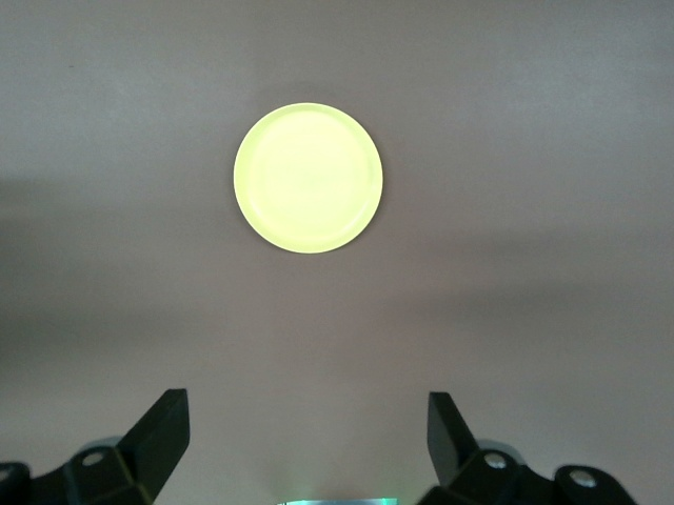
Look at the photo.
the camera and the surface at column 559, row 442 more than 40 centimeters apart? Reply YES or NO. YES.
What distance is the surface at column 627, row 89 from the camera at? 50.6 centimeters.
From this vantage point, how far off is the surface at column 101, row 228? 53.9 centimeters.
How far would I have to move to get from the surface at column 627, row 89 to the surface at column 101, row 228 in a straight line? 70.0 centimeters.
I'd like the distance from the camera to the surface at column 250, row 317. 57.0 centimeters.
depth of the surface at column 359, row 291 56.3 centimeters.
